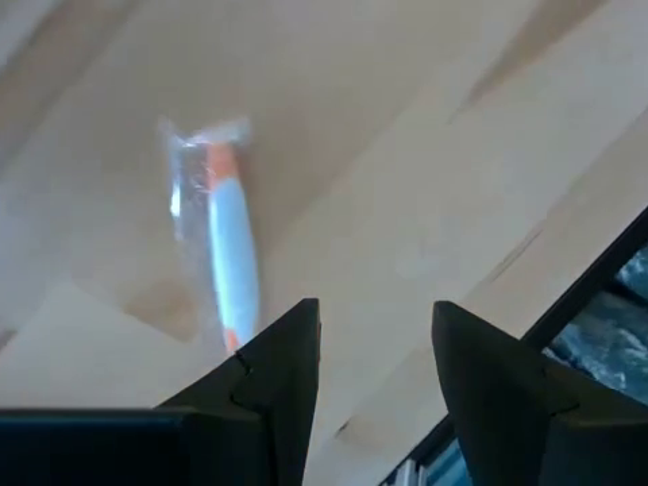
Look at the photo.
sensor-to-point at (188, 186) distance = 13.1 centimeters.
sensor-to-point at (105, 53) distance = 11.1 centimeters.
sensor-to-point at (80, 58) distance = 10.9 centimeters.
sensor-to-point at (103, 367) distance = 14.6 centimeters.
sensor-to-point at (506, 266) distance = 19.5 centimeters.
